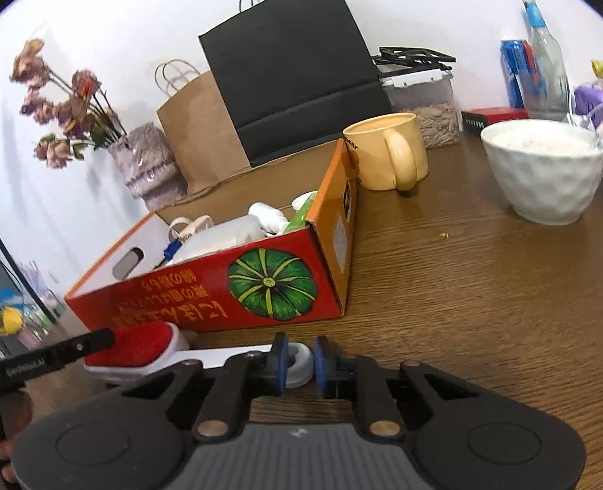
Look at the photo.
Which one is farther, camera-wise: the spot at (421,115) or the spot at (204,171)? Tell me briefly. The spot at (204,171), I'd say.
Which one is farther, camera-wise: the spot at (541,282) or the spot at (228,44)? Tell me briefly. The spot at (228,44), I'd say.
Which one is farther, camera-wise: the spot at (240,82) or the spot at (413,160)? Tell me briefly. The spot at (240,82), I'd say.
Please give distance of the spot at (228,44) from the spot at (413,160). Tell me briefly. It's about 369 millimeters.
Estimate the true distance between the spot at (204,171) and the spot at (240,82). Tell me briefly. 221 millimeters or so.
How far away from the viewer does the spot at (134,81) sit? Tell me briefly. The spot at (134,81) sits about 570 millimeters away.
